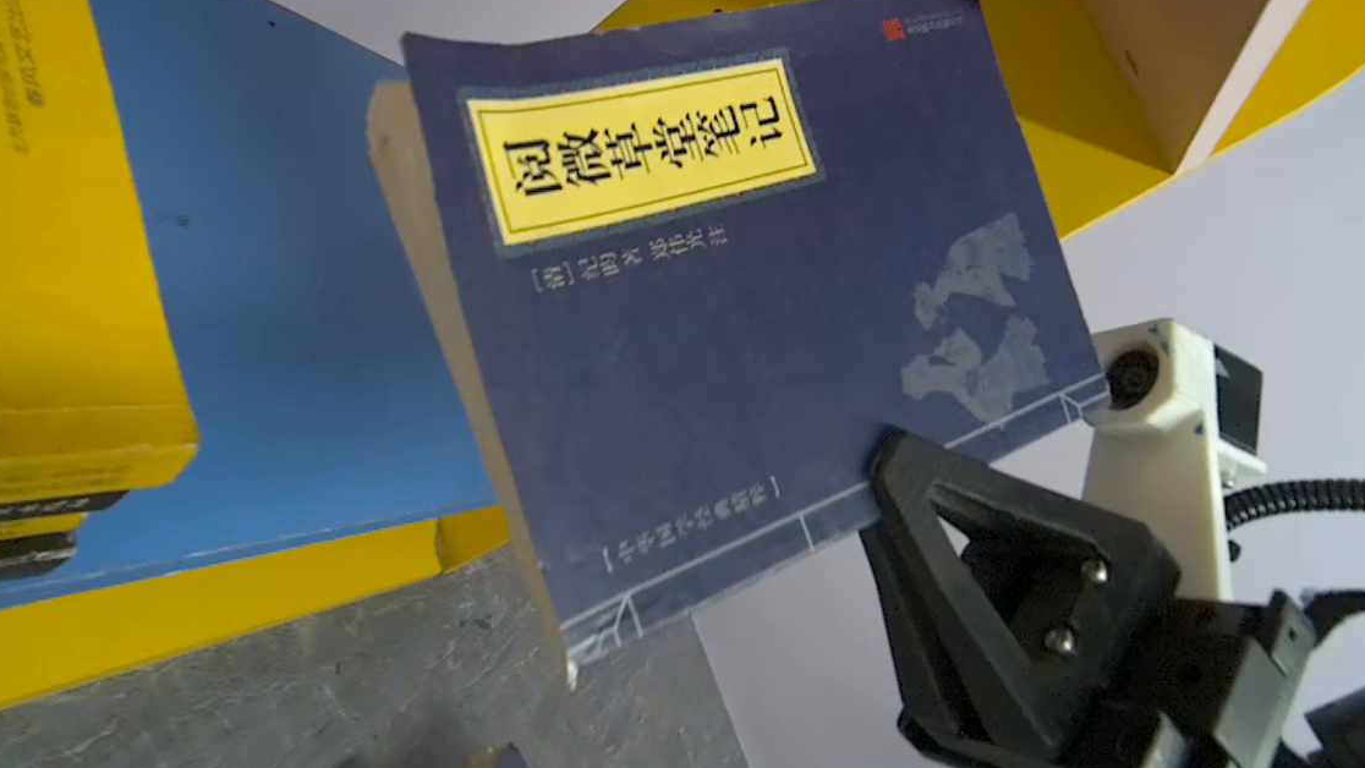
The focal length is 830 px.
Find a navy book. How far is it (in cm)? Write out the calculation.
Pixel: (722, 220)
Opposite edges: (654, 26), (844, 534)
Size in the image = sqrt((844 - 654)^2 + (534 - 26)^2) = 542 px
Actual size ≈ 11.6 cm
Depth = focal length * actual size / size in the image = 830 * 11.6 / 542 = 17.8 cm
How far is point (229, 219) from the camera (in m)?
0.260
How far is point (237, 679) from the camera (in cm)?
35.2
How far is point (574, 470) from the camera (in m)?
0.162
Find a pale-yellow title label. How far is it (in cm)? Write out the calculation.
Pixel: (617, 153)
Opposite edges: (630, 83), (657, 214)
Size in the image = sqrt((657 - 630)^2 + (214 - 83)^2) = 134 px
Actual size ≈ 2.9 cm
Depth = focal length * actual size / size in the image = 830 * 2.9 / 134 = 18.0 cm
